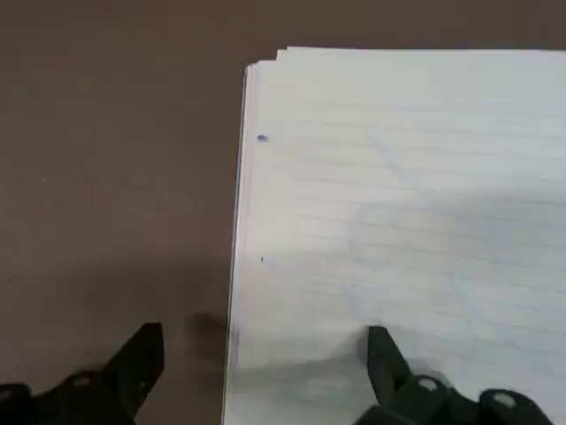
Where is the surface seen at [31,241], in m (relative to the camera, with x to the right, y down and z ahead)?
(-0.126, 0.014, 0.172)

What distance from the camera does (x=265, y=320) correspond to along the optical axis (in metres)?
0.15

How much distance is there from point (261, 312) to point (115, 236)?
3.09 inches

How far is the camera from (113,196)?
0.17m

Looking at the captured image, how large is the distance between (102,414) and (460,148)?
0.15m

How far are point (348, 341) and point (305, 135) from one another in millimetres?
89

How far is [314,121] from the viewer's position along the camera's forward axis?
0.15m

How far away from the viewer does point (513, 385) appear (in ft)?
0.44

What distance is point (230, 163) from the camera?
0.15 metres

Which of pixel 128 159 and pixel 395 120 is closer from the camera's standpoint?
pixel 395 120

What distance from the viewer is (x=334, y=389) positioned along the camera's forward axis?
5.72 inches

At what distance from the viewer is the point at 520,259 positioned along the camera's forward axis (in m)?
0.13

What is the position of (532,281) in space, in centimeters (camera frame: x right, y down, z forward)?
(9.8, 2.7, 13.3)

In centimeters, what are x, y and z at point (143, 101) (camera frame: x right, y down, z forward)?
(-6.5, -5.2, 16.3)

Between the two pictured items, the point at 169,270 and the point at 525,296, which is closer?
the point at 525,296

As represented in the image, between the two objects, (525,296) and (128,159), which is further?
(128,159)

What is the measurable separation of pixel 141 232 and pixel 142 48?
0.09 meters

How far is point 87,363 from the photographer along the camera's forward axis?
165 mm

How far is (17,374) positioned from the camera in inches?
6.76

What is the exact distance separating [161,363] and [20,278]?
3.69 inches

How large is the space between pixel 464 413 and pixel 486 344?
0.184ft
